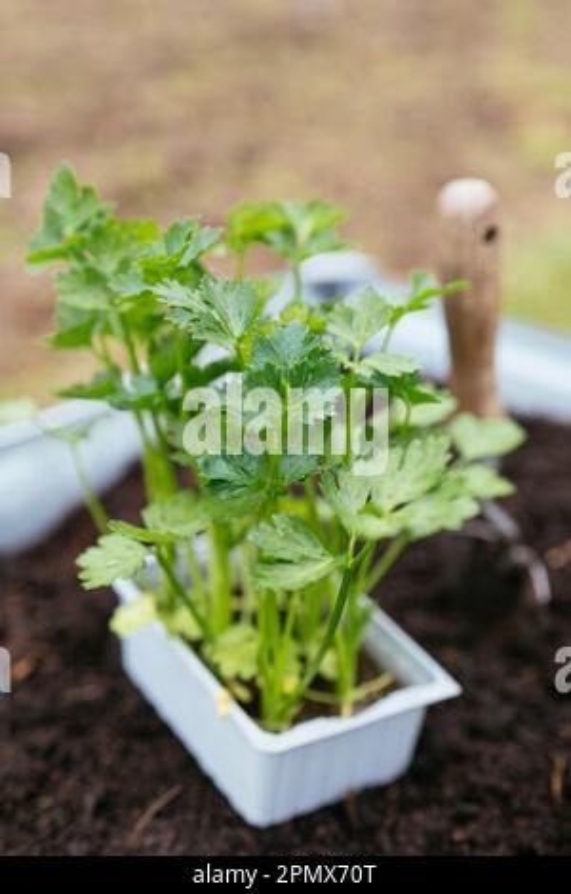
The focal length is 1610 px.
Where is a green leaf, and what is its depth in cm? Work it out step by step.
Pixel: (254, 476)
Edges: (202, 478), (315, 470)
Apparent size = √((315 - 202)² + (478 - 470)²) = 113 px
Physical size ≈ 4.4 cm
Depth = focal length × physical size / apparent size = 1610 × 4.4 / 113 = 62.7 cm
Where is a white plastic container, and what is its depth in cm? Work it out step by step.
Pixel: (301, 748)
Edges: (153, 706), (415, 737)
Apparent size = √((415 - 153)² + (737 - 706)²) = 264 px
Physical size ≈ 12.2 cm
Depth = focal length × physical size / apparent size = 1610 × 12.2 / 264 = 74.4 cm
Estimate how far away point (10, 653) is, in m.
0.861
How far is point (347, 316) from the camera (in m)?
0.657
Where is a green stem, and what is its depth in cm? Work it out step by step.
Pixel: (328, 630)
Edges: (282, 716), (368, 544)
Apparent size = √((368 - 282)² + (716 - 544)²) = 192 px
Physical size ≈ 8.4 cm
Depth = focal length × physical size / apparent size = 1610 × 8.4 / 192 = 70.4 cm
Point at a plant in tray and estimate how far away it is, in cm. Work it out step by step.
Pixel: (259, 495)
Edges: (65, 168), (374, 697)
Apparent size = √((374 - 65)² + (697 - 168)²) = 613 px
Physical size ≈ 26.1 cm
Depth = focal length × physical size / apparent size = 1610 × 26.1 / 613 = 68.5 cm
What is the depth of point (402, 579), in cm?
91.2
